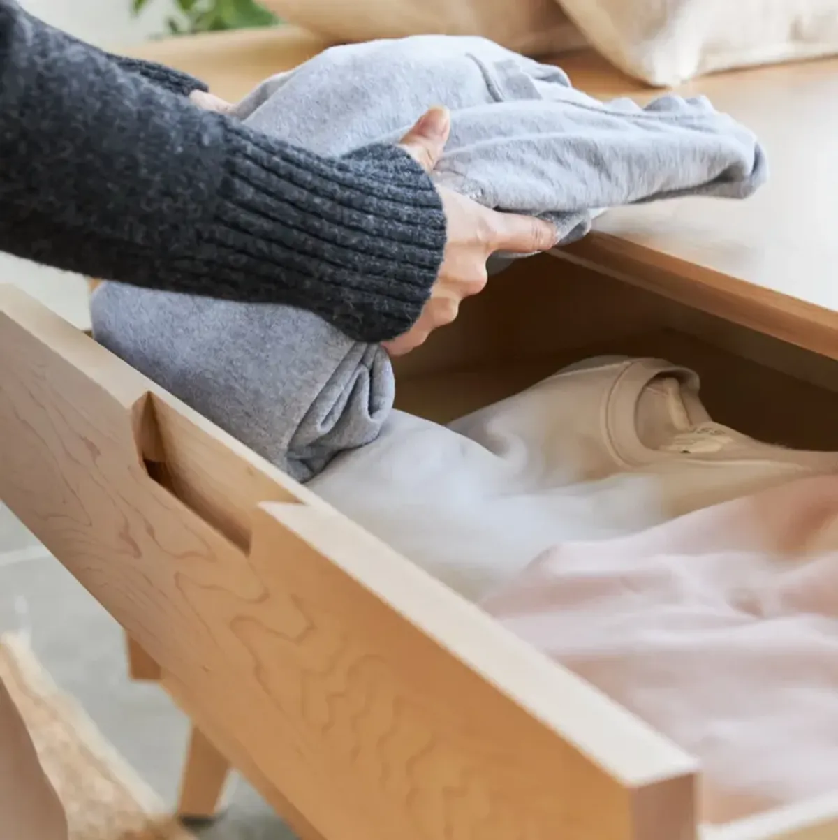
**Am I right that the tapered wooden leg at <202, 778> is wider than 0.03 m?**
Yep

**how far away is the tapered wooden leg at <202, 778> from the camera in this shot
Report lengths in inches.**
63 in

